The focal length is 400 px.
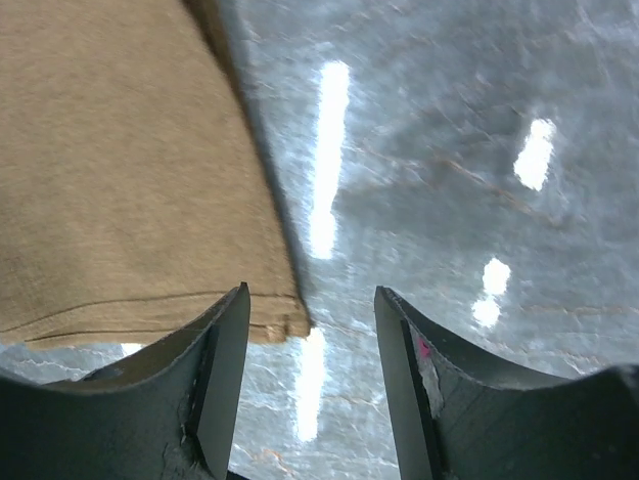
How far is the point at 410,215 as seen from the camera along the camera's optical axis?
170mm

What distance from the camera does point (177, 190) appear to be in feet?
0.670

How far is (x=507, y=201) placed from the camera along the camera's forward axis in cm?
15.4

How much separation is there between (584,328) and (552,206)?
0.055m

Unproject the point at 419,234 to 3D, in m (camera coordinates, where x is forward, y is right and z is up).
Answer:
(0.172, 0.043, 0.002)

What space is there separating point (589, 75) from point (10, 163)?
298mm

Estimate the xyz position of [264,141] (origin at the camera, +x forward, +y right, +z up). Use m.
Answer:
(0.180, -0.025, 0.044)

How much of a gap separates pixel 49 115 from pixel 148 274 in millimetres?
103

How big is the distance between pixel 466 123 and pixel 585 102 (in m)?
0.038

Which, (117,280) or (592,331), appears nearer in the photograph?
(592,331)

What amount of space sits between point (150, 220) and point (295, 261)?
8.6cm

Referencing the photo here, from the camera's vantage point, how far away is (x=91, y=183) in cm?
22.4

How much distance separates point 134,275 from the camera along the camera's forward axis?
0.792ft

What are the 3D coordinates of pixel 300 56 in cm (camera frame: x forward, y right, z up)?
(16.0, -0.8, 7.4)

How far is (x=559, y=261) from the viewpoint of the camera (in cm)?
15.6

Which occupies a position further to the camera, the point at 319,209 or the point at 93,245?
the point at 93,245

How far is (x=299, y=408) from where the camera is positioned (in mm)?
244

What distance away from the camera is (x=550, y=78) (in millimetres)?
134

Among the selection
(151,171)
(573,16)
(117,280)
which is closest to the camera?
(573,16)

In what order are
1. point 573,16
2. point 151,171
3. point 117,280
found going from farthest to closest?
1. point 117,280
2. point 151,171
3. point 573,16

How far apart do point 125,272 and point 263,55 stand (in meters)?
0.157

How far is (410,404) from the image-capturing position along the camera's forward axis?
0.094m

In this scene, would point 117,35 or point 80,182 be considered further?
point 80,182
